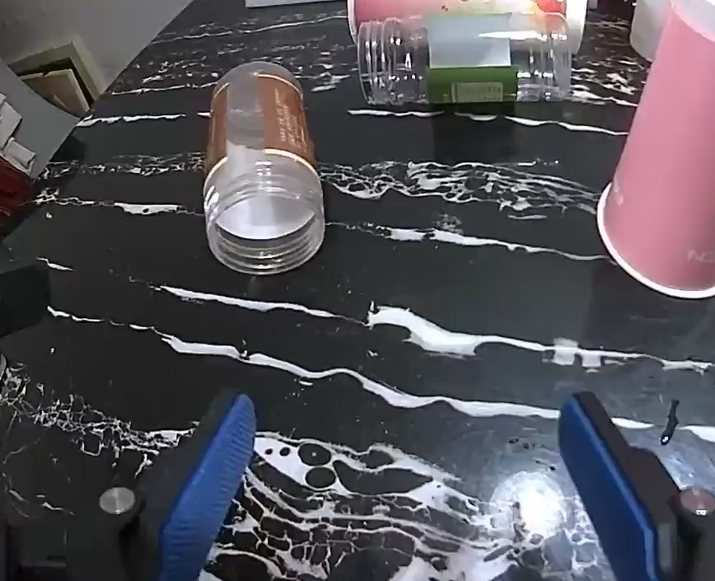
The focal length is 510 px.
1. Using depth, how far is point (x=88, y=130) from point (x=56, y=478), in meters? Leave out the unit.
0.314
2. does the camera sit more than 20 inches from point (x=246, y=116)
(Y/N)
N
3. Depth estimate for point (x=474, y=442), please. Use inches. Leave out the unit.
7.7
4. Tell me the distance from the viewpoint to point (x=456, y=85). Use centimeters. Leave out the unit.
28.3
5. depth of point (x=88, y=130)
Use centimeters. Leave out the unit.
40.1
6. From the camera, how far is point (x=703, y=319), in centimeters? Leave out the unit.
20.0
